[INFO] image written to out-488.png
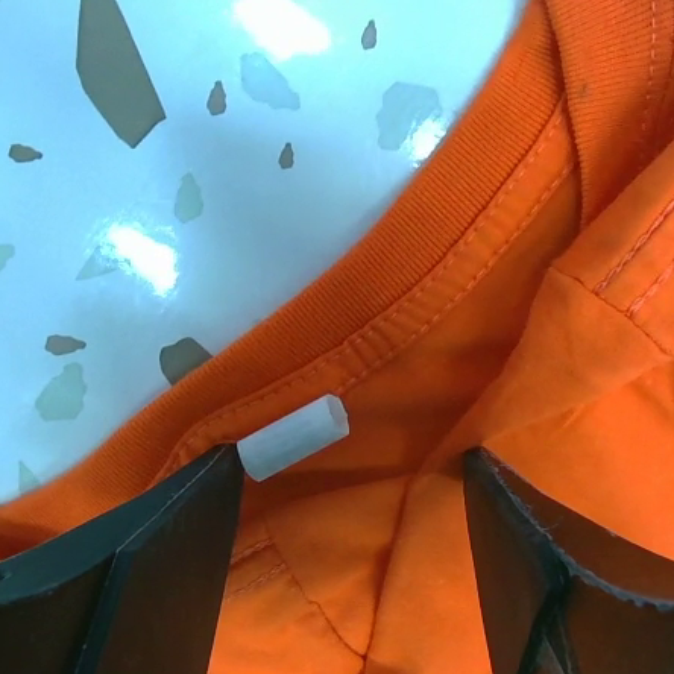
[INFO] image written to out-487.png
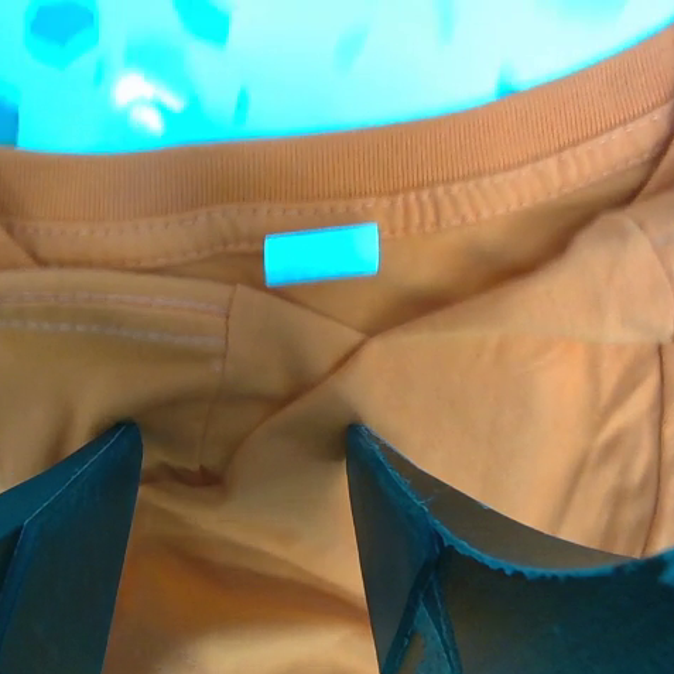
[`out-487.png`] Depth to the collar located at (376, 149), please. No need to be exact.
5 inches
